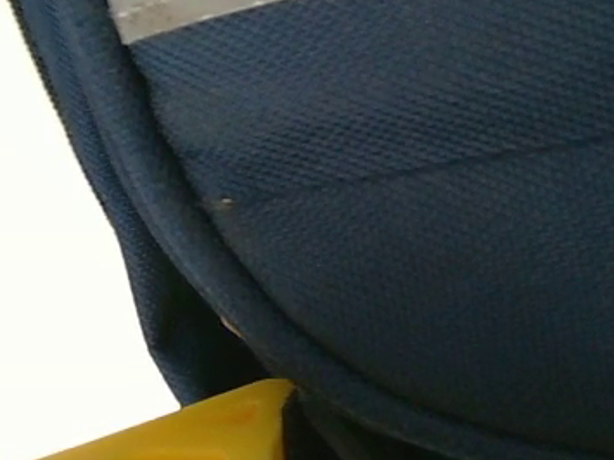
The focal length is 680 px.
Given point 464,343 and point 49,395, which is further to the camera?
point 49,395

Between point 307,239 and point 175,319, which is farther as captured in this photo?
point 175,319

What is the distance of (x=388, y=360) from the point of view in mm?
70

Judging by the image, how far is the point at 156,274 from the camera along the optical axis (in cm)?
8.4

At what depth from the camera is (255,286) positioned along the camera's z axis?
0.07 meters

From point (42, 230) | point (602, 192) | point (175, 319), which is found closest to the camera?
point (602, 192)

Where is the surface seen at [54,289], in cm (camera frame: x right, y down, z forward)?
(-5.9, 1.4, 16.9)

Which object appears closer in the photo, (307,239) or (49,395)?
(307,239)

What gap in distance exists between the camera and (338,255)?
0.224 feet

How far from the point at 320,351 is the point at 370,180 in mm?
20

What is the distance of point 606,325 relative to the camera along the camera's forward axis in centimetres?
6.2

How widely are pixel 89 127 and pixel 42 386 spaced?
0.387ft

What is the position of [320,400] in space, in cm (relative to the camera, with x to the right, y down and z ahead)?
(0.2, 1.9, 7.9)

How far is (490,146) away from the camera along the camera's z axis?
60mm

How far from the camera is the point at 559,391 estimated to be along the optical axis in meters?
0.06

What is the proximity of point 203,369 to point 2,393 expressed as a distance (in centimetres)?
10.3

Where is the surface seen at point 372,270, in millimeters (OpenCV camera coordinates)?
(7, 4, 67)

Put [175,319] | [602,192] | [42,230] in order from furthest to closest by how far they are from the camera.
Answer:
[42,230]
[175,319]
[602,192]

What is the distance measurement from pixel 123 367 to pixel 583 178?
135 mm

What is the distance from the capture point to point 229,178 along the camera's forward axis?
0.226ft

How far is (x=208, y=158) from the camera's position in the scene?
0.07 m

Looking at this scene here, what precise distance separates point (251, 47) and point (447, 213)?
0.02m
